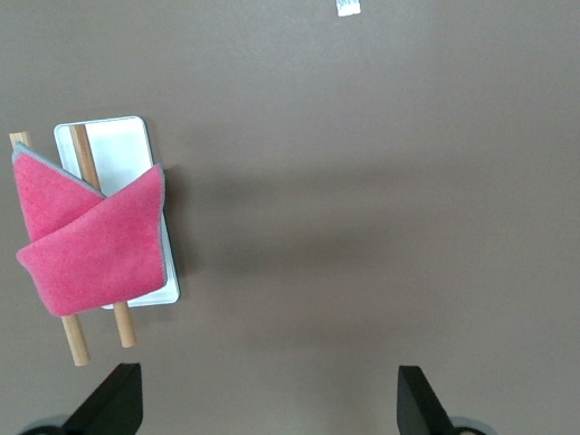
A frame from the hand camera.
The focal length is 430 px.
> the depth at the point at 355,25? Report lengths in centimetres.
about 47.4 cm
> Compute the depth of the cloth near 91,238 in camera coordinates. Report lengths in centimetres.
about 42.0 cm
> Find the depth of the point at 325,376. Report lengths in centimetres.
about 60.9 cm
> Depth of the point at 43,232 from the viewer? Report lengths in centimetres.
about 41.1 cm
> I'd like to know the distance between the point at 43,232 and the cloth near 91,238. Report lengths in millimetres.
about 43 mm
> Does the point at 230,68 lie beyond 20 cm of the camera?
yes
